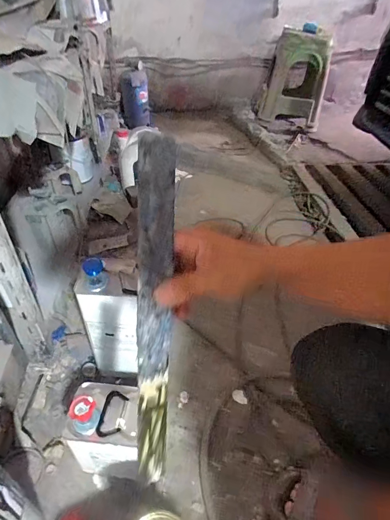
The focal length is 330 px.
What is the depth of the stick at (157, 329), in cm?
30.0
